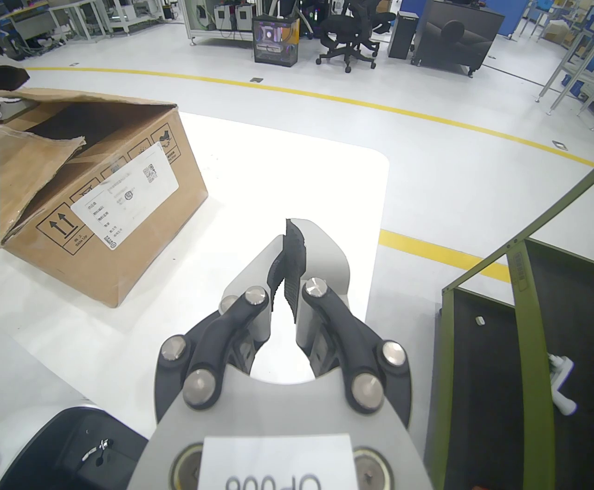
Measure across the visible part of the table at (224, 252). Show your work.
Real size ~ 64.4 cm
Opposite edges: (60, 376), (363, 148)
Apparent size = sqrt((363 - 60)**2 + (376 - 148)**2) = 379 px
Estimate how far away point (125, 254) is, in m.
0.29
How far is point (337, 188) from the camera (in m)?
0.44
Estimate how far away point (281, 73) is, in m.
2.36
